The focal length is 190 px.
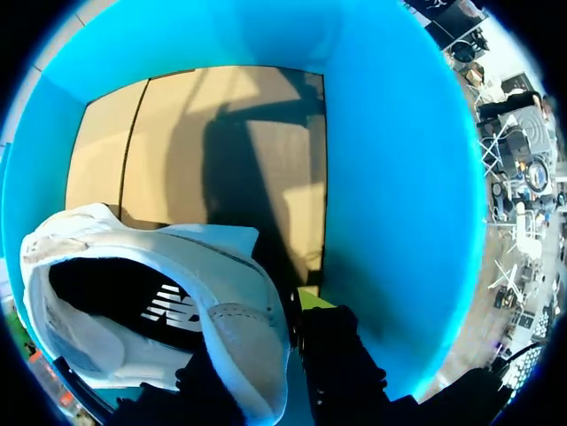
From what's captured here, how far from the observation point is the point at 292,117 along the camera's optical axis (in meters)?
0.162

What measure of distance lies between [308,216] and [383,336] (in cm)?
11.5

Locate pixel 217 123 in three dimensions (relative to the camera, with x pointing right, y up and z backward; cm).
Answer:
(-6.1, 8.8, -15.4)

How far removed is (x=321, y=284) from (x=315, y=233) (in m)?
0.049

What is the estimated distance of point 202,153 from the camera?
6.04 inches

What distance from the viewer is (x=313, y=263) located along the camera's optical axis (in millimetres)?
165

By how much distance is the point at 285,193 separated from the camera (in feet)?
0.531

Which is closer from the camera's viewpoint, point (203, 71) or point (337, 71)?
point (337, 71)

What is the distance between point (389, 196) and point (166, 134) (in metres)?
0.196

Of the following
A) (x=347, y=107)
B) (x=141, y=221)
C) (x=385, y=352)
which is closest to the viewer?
(x=385, y=352)

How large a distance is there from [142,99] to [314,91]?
0.661 feet

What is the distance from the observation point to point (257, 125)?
15.9 cm

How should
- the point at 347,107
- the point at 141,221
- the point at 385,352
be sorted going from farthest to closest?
the point at 141,221, the point at 347,107, the point at 385,352

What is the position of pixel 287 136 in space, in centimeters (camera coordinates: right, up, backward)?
(0.5, 7.4, -16.2)

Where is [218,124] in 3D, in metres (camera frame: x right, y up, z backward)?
(-0.060, 0.087, -0.155)

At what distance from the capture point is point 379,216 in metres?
0.088

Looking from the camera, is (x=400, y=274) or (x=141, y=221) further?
(x=141, y=221)

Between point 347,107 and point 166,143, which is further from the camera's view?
point 166,143

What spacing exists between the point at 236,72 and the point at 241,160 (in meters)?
0.108

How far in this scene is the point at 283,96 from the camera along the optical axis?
6.34 inches

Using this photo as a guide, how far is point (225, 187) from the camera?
15.6 cm

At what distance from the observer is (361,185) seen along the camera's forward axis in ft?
0.351

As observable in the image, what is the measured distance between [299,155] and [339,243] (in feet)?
0.278
